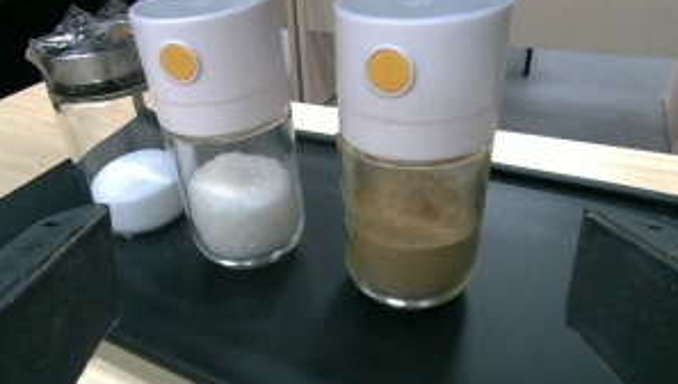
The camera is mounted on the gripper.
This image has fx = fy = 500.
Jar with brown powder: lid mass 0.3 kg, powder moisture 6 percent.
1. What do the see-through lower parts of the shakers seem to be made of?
They seem to be made of clear glass.
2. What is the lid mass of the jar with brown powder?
Its lid mass is 0.3 kg.
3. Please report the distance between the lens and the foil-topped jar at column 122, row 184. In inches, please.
about 10.1 in
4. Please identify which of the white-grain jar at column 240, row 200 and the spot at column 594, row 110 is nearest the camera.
the white-grain jar at column 240, row 200
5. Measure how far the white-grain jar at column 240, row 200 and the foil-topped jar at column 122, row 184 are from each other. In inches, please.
about 3.2 in
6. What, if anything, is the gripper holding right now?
The gripper isn't holding anything.
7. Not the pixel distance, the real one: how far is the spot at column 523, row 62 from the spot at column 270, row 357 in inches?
about 91.5 in
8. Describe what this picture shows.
Three clear seasoning containers, two with white lids and orange dots, stand on a dark tray on a light wood-coloured surface, with dark gripper fingers at either side.
